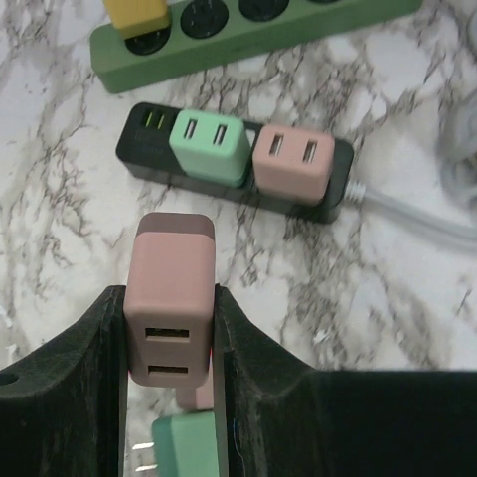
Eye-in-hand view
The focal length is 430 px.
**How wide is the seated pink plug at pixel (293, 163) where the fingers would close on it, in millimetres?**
approx. 41 mm

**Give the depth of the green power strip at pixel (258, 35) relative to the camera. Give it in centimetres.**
approx. 31.4 cm

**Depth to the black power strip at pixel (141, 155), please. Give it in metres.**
approx. 0.302 m

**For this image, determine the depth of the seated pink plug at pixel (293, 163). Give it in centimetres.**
approx. 22.6 cm

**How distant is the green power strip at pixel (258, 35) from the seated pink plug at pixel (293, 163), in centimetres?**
approx. 14.1 cm

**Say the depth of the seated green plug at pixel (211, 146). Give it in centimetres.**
approx. 24.1 cm

